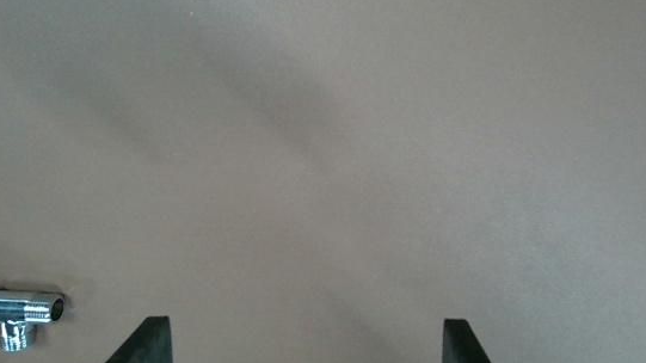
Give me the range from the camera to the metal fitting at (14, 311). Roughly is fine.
293mm.
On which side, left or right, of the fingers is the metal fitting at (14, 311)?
Left.
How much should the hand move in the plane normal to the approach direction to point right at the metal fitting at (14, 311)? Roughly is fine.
Left: 195mm and down: 39mm.
